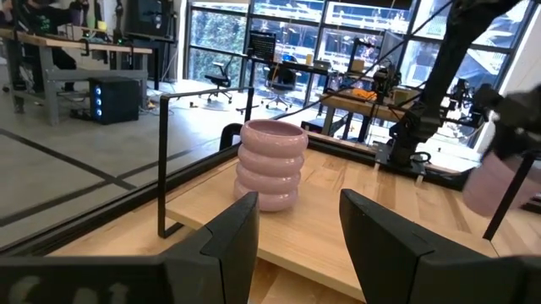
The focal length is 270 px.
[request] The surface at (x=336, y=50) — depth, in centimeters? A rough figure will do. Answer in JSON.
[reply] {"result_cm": 384}
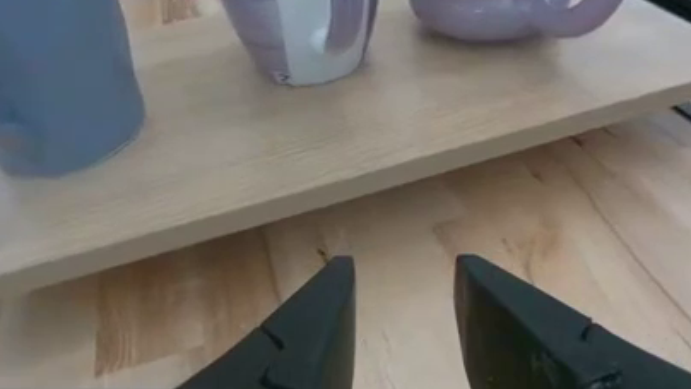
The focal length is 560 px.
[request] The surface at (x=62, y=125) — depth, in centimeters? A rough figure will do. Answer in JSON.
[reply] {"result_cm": 23}
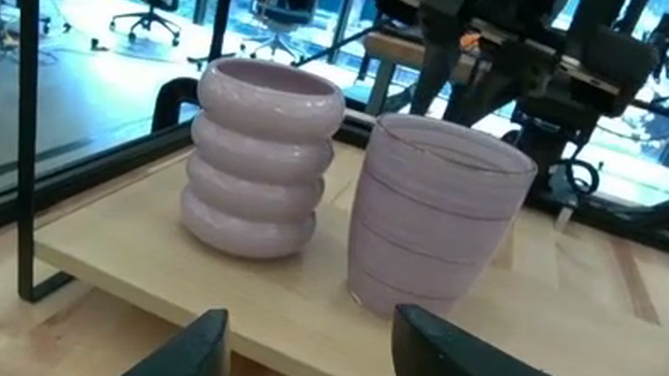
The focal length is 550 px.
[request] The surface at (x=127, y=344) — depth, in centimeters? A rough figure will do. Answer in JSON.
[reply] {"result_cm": 30}
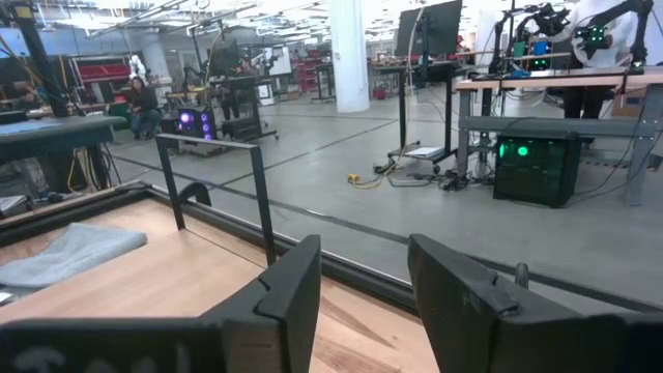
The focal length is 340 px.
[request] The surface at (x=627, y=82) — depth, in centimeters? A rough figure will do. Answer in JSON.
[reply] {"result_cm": 175}
